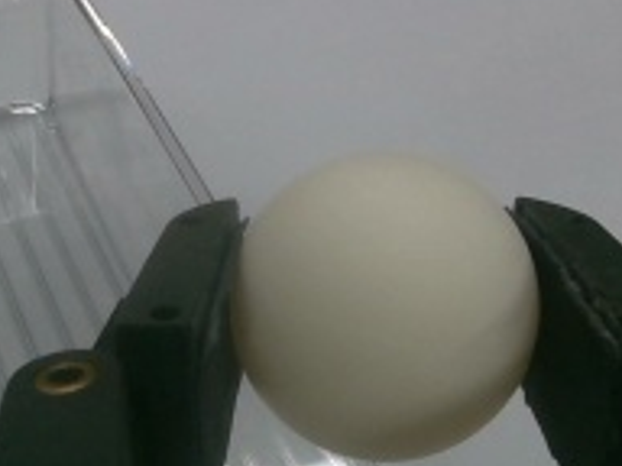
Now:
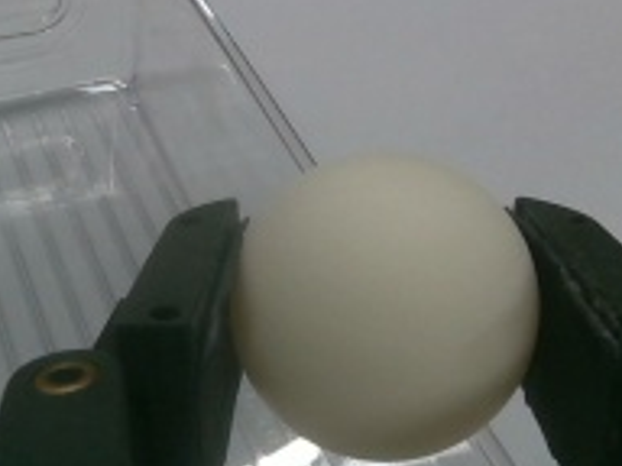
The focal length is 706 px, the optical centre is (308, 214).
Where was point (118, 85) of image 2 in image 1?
[37, 108]
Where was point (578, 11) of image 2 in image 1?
[497, 29]
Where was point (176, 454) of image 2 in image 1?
on the gripper
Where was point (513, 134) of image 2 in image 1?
[430, 151]
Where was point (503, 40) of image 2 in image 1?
[424, 58]
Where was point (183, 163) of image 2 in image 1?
[100, 185]
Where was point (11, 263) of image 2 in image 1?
out of view
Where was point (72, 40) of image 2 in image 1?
out of view
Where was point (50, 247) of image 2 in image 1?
out of view
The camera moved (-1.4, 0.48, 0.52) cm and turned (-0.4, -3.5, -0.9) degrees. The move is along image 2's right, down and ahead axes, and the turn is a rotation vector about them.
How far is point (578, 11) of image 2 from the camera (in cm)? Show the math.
Match in image 1: (497, 29)
Lens distortion: small
Corrected for the turn = (497, 29) rotated by (0.4, 3.5, 0.9) degrees = (547, 24)
Shift in x = 547 − 578 = -31 px
Pixels from centre = 547 − 308 = 239 px
Depth = (focal length × move right − pixels from centre × move ahead) ÷ shift = (706 × (-1.4) − 239 × 0.52) ÷ (-31) = (-988.4 − 124.28) ÷ (-31) = -1112.68 ÷ (-31) = 35.9 cm
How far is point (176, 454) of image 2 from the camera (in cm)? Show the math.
Match in image 1: it moves with the camera, so can't triangulate
Depth ≈ 7.5 cm
